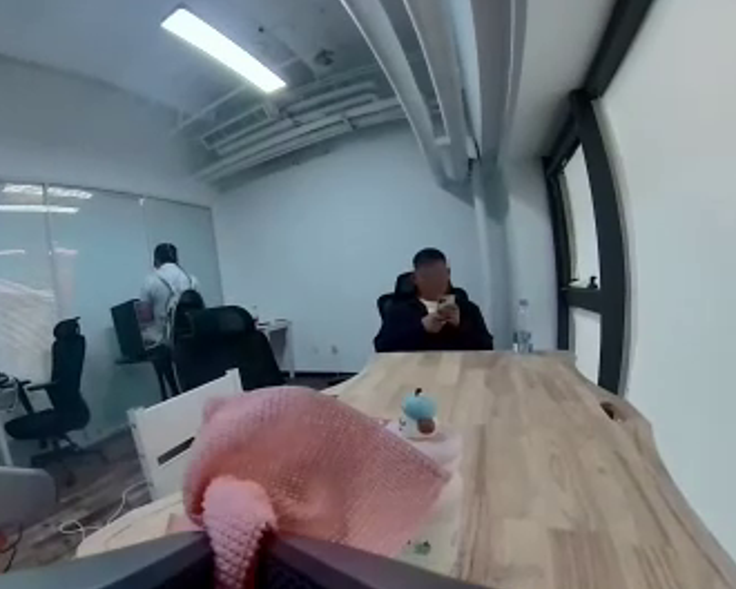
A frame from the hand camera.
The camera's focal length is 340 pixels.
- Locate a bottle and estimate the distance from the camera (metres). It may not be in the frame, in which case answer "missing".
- (415, 407), 0.25 m
